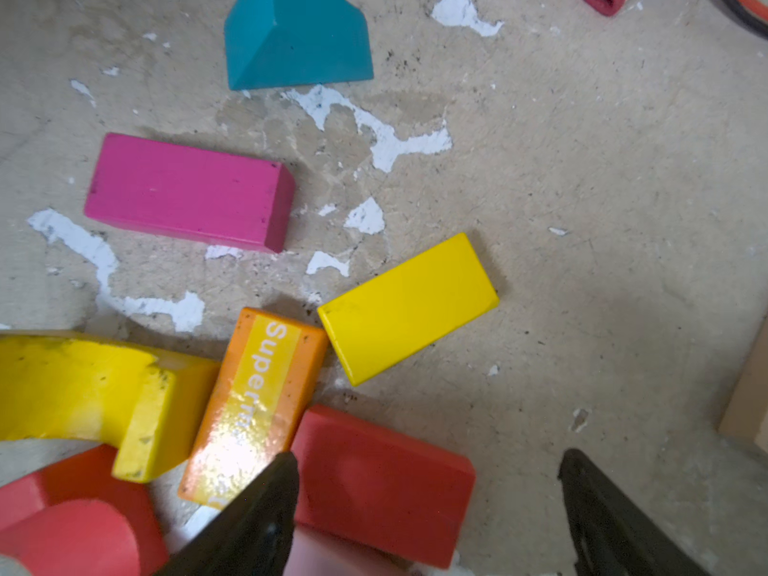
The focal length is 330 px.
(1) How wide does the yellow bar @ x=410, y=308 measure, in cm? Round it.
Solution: 3 centimeters.
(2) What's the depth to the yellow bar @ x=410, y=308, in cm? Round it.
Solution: 11 centimeters.
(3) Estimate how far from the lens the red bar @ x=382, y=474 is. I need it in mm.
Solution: 106 millimeters.
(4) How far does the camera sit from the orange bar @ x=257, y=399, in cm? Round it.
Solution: 11 centimeters.
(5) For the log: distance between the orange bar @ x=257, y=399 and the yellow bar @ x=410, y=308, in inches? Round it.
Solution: 2 inches.
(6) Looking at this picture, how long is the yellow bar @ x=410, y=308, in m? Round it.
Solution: 0.06 meters.
